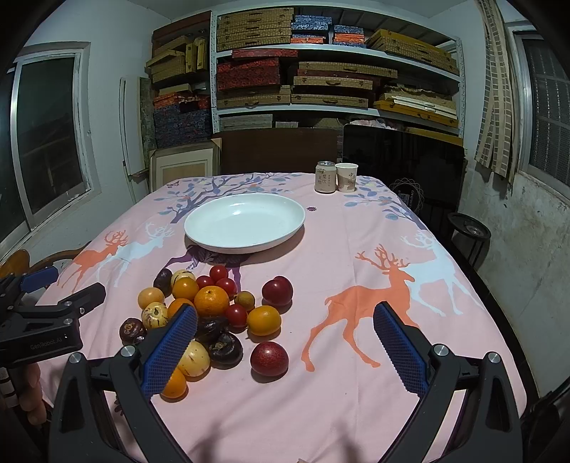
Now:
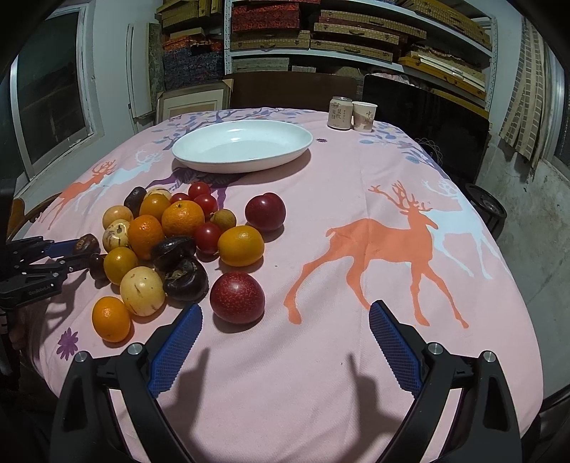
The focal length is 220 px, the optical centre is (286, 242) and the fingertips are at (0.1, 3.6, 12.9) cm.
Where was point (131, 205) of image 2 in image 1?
[160, 286]
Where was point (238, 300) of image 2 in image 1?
[273, 361]
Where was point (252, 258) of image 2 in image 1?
[273, 329]
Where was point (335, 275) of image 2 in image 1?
[334, 334]
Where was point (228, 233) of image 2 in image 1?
[254, 312]
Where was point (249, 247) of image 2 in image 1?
[272, 322]
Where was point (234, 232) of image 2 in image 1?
[259, 312]
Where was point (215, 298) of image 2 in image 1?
[256, 361]
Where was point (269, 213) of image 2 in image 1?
[281, 293]
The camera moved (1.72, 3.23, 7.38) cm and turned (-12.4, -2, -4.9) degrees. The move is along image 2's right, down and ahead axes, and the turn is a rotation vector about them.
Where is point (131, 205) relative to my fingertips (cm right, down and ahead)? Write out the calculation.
Same point in image 1: (160, 286)
Lens distortion: too large to triangulate
Depth by eye ≈ 22.5 cm
Right of the camera ≈ -19.7 cm
Down from the camera ≈ -4.7 cm
From the fingertips = (right, down, depth) - fingertips = (-19.7, -4.7, 22.5) - (0.1, 3.6, 12.9) = (-19.8, -8.3, 9.6) cm
Is that point where the fingertips would close? no
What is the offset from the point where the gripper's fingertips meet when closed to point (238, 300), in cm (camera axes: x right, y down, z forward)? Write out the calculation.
Same point in image 1: (273, 361)
Lens distortion: large, but it has little effect on this depth
With the camera's turn undone = (273, 361) rotated by (12.4, 2, 4.9) degrees = (274, 304)
Parallax in x = 274 - 238 = 36 px
Pixels from centre = 274 - 286 = -12 px
Depth = (focal length · move right - pixels from centre · move ahead) / parallax = (220 · 1.72 - (-12) · 7.38) / 36 = (378.4 - (-88.56)) / 36 = 466.96 / 36 = 13.0 cm
Right of the camera = (x - centre x) · depth / focal length = (238 - 286) · 13.0 / 220 = -2.8 cm
Down from the camera = (y - centre y) · depth / focal length = (300 - 242) · 13.0 / 220 = 3.4 cm
From the fingertips = (right, down, depth) - fingertips = (-2.8, 3.4, 13.0) - (0.1, 3.6, 12.9) = (-2.9, -0.2, 0.1) cm
Is that point where the fingertips would close? maybe
